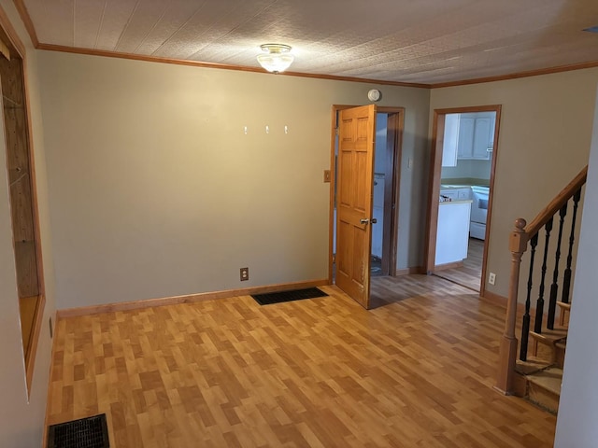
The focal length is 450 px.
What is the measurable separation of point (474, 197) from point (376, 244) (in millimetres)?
2484

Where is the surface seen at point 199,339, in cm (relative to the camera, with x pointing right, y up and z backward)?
(-81, -94, -368)

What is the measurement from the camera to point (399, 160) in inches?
209

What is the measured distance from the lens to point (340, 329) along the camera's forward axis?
12.9 feet

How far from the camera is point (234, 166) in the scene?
14.6 ft

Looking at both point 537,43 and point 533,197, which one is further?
point 533,197

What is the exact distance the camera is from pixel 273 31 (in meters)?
2.78

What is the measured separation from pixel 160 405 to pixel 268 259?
7.27ft

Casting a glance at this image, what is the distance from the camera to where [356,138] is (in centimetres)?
445

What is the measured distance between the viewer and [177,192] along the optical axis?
168 inches

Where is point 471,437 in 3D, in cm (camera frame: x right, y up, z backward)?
(95, -118, -251)

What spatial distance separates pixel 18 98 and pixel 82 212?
1.43 metres

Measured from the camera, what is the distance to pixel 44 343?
2.73 meters

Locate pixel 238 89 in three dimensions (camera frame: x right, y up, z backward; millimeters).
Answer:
(-577, 1292, -4344)

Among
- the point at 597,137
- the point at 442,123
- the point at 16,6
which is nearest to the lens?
the point at 597,137

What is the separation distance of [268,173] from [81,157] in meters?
1.71

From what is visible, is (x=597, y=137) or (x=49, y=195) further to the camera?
(x=49, y=195)

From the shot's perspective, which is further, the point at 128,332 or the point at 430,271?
the point at 430,271

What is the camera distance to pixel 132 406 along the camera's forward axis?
2748 millimetres

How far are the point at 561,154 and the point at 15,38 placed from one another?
4.11 metres

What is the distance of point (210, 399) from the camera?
9.32 feet

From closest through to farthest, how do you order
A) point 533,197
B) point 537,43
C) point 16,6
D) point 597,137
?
point 597,137 → point 16,6 → point 537,43 → point 533,197

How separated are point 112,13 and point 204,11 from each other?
1.82ft
